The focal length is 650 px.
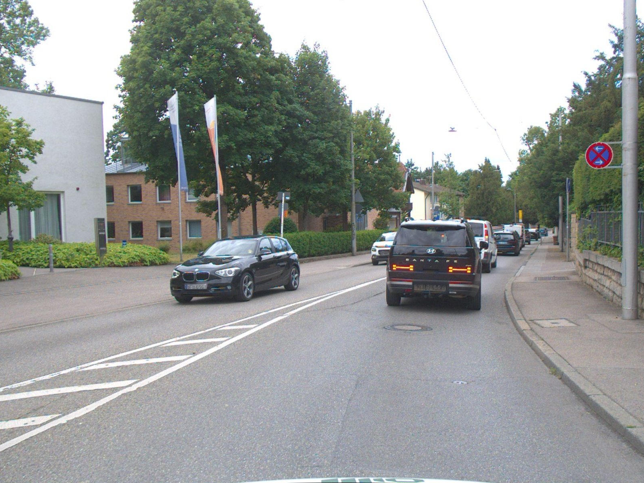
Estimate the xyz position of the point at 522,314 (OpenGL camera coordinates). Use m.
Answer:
(3.55, -1.24, -11.42)

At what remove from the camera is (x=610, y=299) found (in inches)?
508

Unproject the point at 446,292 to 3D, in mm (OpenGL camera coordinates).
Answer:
(2311, -906, -11947)

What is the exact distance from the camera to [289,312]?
12.1 m

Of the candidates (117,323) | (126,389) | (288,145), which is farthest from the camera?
(288,145)

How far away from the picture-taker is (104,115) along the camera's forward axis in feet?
107

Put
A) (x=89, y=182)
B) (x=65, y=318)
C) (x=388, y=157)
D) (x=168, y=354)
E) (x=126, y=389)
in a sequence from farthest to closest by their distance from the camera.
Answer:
1. (x=388, y=157)
2. (x=89, y=182)
3. (x=65, y=318)
4. (x=168, y=354)
5. (x=126, y=389)

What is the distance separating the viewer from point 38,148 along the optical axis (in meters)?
26.3

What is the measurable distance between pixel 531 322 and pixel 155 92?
82.6ft

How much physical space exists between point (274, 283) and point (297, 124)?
67.4 feet

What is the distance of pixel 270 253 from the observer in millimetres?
15710

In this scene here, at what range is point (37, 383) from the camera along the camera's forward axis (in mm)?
6723

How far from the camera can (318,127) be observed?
35933 mm

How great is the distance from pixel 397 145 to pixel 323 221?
997 cm

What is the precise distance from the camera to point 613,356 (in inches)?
300

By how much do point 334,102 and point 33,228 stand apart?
1725 centimetres

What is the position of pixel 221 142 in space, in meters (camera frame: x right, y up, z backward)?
(-4.77, 4.52, -31.14)

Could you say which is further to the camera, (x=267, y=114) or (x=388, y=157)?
(x=388, y=157)

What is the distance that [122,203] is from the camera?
57.4m

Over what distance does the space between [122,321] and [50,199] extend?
21.3 meters

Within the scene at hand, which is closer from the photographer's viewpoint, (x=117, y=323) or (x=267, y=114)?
(x=117, y=323)

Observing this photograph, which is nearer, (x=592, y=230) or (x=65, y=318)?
(x=65, y=318)

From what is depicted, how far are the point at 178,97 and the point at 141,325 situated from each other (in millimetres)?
20191
